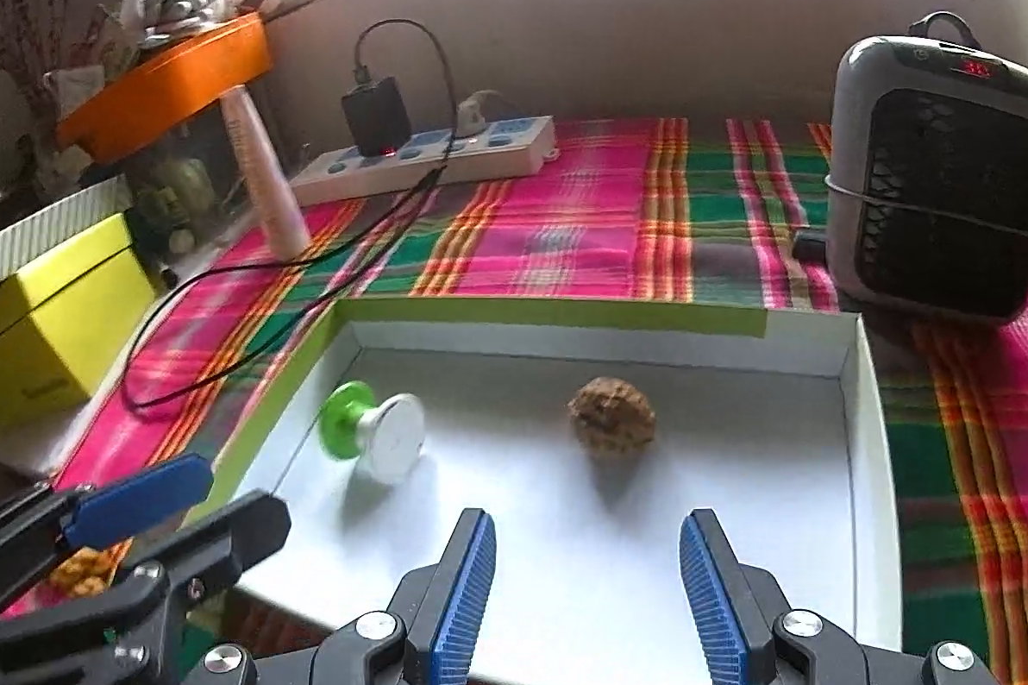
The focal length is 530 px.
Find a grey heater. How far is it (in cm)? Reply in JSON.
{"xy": [945, 183], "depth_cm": 16.9}
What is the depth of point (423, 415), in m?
0.23
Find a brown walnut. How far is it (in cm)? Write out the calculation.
Location: (613, 416)
Edge pixels: (592, 379), (631, 457)
Size in pixels = √((631 - 592)² + (457 - 379)²) = 87 px
Actual size ≈ 3.0 cm
Distance from the camera = focal length × actual size / size in pixels = 530 × 3.0 / 87 = 18.3 cm
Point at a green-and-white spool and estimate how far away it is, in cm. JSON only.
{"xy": [372, 433], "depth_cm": 18.3}
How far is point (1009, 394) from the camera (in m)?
0.19
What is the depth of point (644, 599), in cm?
15.9
